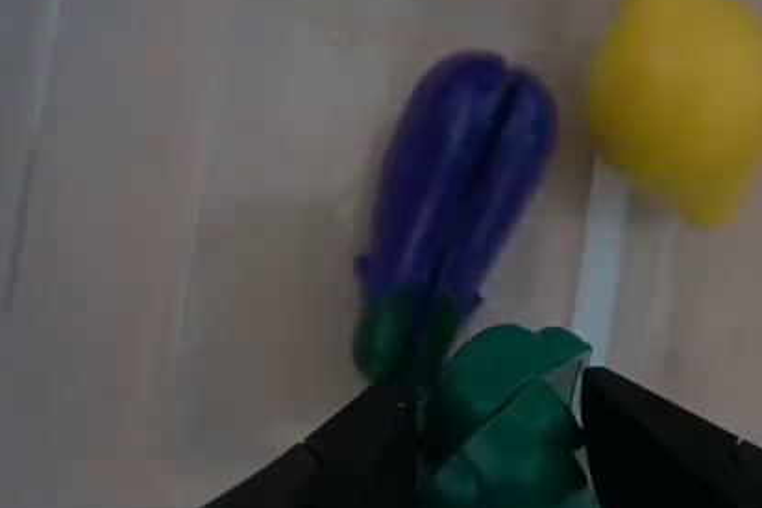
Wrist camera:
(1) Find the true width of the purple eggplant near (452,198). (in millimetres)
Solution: around 28 millimetres
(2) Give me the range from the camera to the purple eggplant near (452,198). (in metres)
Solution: around 0.120 metres
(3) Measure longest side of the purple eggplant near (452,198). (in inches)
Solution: around 2.7 inches
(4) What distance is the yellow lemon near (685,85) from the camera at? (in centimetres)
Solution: around 12.7 centimetres
